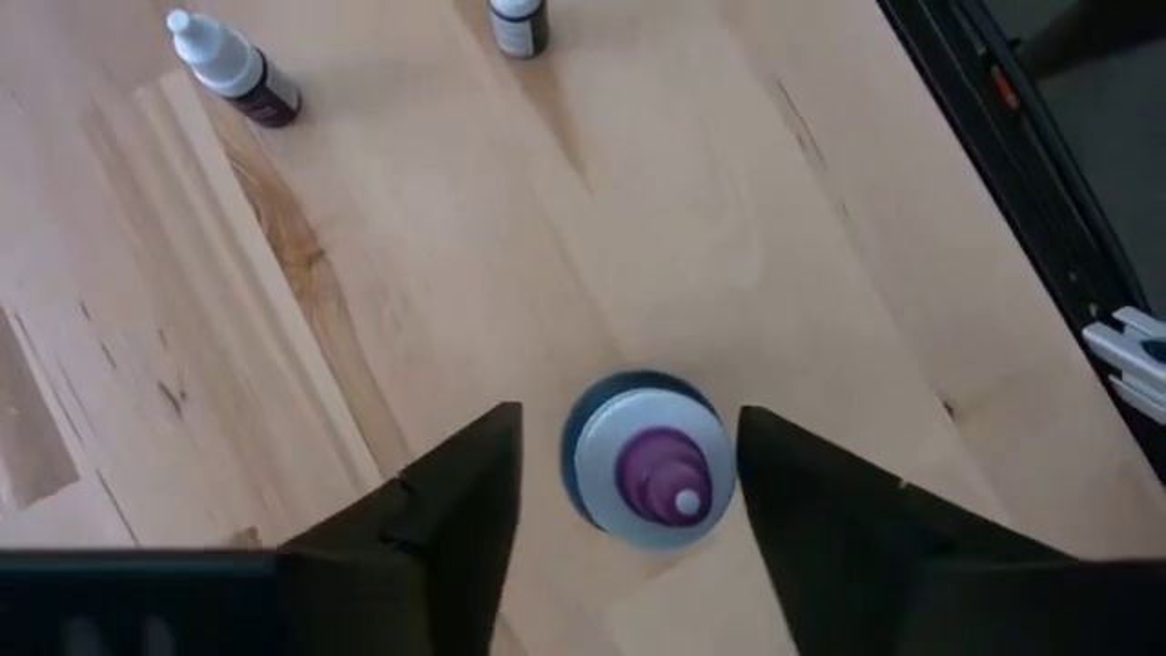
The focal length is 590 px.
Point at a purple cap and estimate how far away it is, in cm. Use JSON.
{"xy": [651, 461], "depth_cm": 9.3}
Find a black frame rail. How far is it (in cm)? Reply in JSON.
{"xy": [1021, 164], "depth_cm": 20.2}
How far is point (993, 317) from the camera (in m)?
0.197
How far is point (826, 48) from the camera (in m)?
0.205
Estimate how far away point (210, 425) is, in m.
0.190
